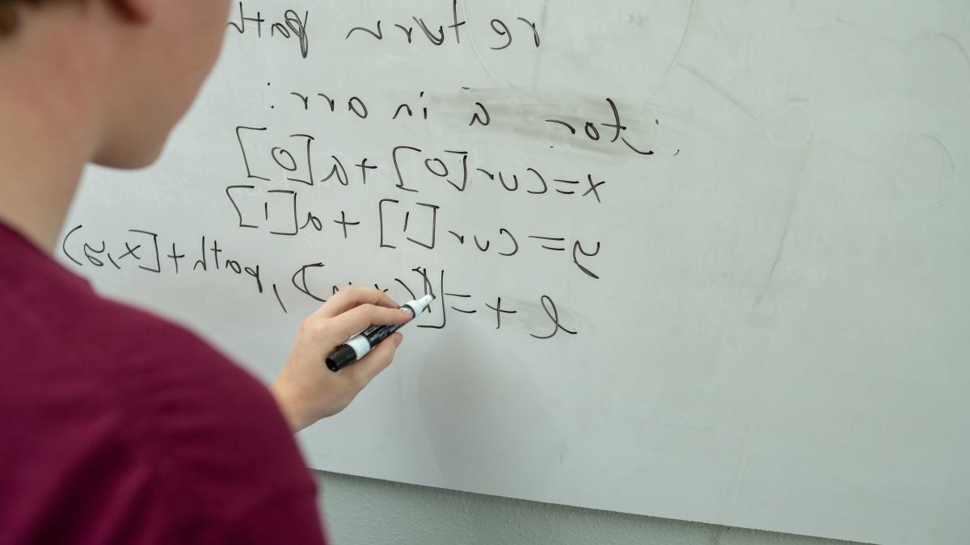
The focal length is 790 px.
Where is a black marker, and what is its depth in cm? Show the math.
Pixel: (373, 337)
Edge pixels: (326, 366), (433, 295)
Apparent size = √((433 - 326)² + (366 - 295)²) = 128 px
Physical size ≈ 11.5 cm
Distance = focal length · physical size / apparent size = 790 · 11.5 / 128 = 71.0 cm
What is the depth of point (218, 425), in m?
0.387
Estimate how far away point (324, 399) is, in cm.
72.6
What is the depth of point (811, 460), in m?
0.770
